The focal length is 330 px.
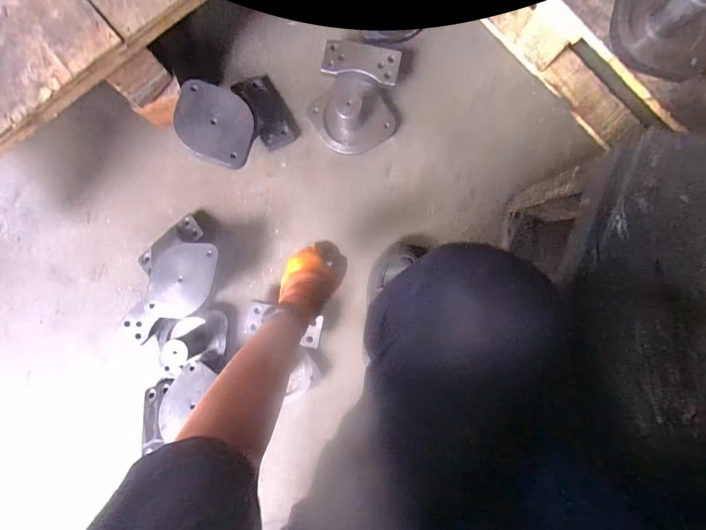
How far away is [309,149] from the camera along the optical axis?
0.663 meters

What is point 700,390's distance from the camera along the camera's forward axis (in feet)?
1.092

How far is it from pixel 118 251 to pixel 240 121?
37.5 cm

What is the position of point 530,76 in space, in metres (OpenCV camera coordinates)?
(0.354, -0.375, 0.649)

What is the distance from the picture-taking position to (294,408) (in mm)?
625

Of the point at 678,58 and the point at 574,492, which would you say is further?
the point at 678,58

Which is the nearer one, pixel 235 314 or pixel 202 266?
pixel 202 266

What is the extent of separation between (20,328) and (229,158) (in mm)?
604

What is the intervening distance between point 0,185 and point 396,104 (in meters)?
0.845

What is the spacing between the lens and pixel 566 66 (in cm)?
62.8

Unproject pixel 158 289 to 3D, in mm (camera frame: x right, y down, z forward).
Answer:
(-355, 45, 597)

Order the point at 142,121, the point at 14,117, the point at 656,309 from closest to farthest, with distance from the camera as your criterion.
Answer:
1. the point at 656,309
2. the point at 14,117
3. the point at 142,121

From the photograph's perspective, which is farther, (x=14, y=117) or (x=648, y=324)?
(x=14, y=117)

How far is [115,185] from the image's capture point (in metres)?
0.682

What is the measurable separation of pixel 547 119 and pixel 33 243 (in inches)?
43.14

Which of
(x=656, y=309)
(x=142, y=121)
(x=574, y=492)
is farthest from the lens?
(x=142, y=121)

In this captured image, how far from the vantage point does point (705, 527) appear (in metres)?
0.296

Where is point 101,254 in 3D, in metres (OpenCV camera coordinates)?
(-0.528, -0.022, 0.684)

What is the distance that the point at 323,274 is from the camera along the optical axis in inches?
19.16

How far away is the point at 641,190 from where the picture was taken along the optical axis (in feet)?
1.100

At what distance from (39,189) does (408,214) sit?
78.2 cm

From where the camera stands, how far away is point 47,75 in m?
0.474

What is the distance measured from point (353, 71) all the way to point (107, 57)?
1.290 feet
